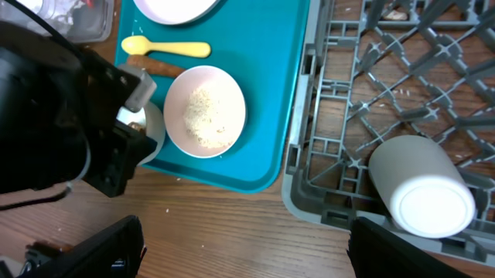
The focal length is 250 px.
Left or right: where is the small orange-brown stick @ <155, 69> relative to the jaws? left
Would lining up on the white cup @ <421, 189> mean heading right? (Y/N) Y
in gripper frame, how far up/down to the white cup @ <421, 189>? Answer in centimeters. 4.7 cm down
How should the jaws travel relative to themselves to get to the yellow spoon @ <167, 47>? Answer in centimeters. 12.2 cm left, then 3.8 cm up, then 33.3 cm forward
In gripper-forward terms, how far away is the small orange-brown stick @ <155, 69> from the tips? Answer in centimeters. 31.7 cm
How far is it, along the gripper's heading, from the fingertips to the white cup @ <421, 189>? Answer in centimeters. 9.0 cm
